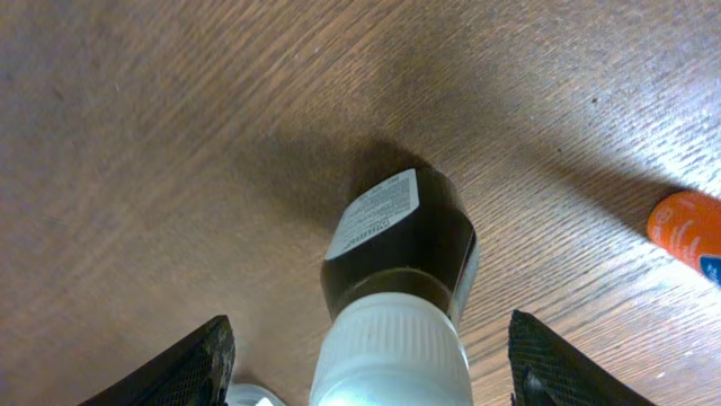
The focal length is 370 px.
Query: With y measured upward from the image's bottom edge, which of the white cap at (x=391, y=361) or the orange tube comes first when sorting by y ascending?
Result: the white cap
Query: If the orange tube were slid straight up to the top edge of the photo, would it still be in the right half?
Result: yes
Query: To reach the orange tube from the image centre, should the gripper move away from or towards the image's right edge?
Result: towards
Query: If a ripple spread out evenly in all directions from the camera, which object would it pass first, the orange tube or the white cap at (x=391, y=361)?
Result: the white cap
Query: If y grows downward from the top of the photo, does the orange tube have a smaller y than the white cap at (x=391, y=361)?
Result: yes
Query: If the camera may only move in a straight line, which of the white cap at (x=391, y=361) or the orange tube is the longer trip to bump?
Result: the orange tube
